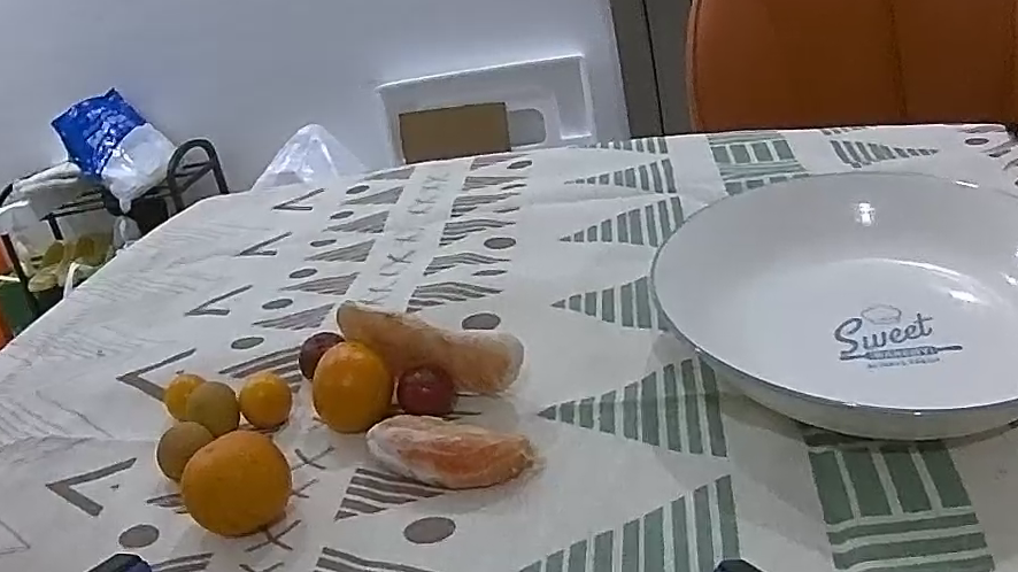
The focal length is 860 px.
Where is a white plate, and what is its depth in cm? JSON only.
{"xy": [870, 302], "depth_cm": 35.6}
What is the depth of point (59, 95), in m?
2.090
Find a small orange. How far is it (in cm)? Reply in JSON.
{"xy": [353, 385], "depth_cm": 36.0}
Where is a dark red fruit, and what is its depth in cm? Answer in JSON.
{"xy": [423, 391], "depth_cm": 35.9}
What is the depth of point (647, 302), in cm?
40.3
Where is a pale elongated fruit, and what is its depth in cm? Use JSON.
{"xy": [480, 360], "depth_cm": 35.2}
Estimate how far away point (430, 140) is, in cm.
185.9
